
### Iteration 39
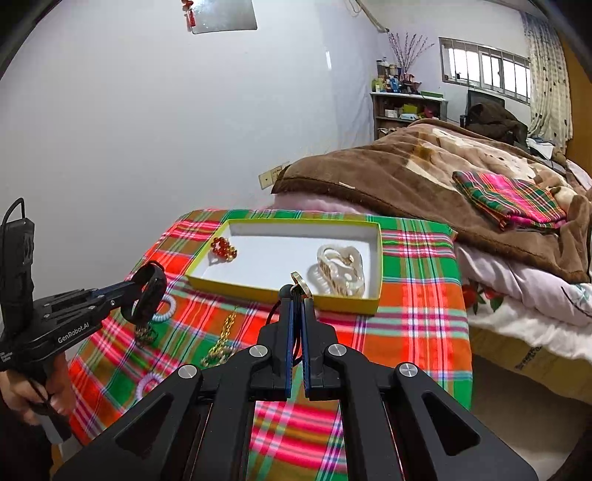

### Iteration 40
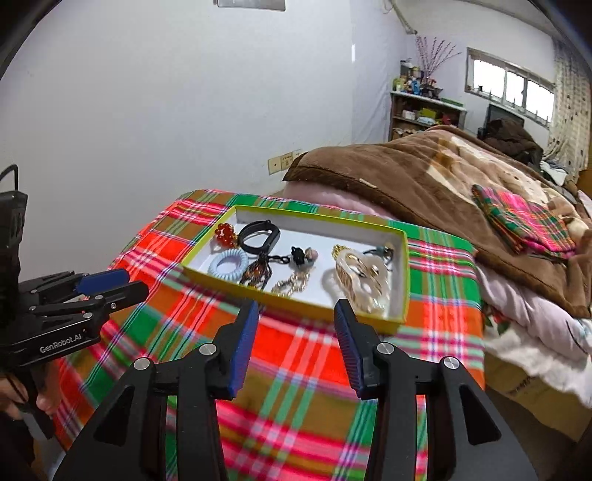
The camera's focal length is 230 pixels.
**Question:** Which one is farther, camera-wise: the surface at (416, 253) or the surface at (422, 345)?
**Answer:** the surface at (416, 253)

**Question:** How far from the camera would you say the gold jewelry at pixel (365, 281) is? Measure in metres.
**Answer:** 0.235 m

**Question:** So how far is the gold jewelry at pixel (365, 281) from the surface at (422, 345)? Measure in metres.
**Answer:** 0.099 m

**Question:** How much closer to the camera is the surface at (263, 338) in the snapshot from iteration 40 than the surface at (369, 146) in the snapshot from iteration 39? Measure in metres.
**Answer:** 0.442 m

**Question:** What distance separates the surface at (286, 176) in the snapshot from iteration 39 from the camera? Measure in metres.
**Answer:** 0.583 m

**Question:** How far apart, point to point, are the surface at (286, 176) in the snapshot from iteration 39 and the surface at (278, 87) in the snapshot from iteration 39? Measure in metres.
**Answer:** 0.881 m

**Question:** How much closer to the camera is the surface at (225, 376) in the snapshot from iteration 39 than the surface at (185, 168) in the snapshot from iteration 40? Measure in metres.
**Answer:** 0.792 m

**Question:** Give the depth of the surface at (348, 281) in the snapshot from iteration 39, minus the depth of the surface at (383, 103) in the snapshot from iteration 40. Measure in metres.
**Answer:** -1.394 m

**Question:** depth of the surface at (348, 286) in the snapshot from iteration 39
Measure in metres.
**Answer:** 0.250 m

